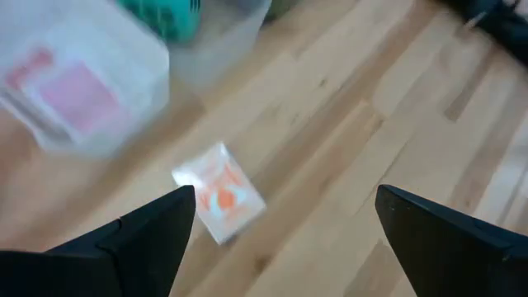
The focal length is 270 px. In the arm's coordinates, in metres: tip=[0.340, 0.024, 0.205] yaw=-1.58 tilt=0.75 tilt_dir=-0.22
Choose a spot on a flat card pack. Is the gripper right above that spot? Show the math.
Flat card pack: pixel (219, 191)
Spot straight below the gripper: (239, 234)
Offset right in the picture ≈ -0.025 m
Offset up in the picture ≈ 0.043 m
Picture right, in the arm's axes = (cos(yaw), sin(yaw)) = (cos(-1.58), sin(-1.58)) = (-0.009, -1.000)
Picture up, in the arm's axes = (-sin(yaw), cos(yaw)) = (1.000, -0.009)
Move = offset right × picture right + offset up × picture up = -0.025 × (-0.009, -1.000) + 0.043 × (1.000, -0.009) = (0.043, 0.025) m
Goal = tip + move = (0.340, 0.024) + (0.043, 0.025) = (0.383, 0.049) m
Length of the move = √(0.043² + 0.025²) = 0.050 m
Lined up (within 0.02 m)? 0.050 ≥ 0.02, so no
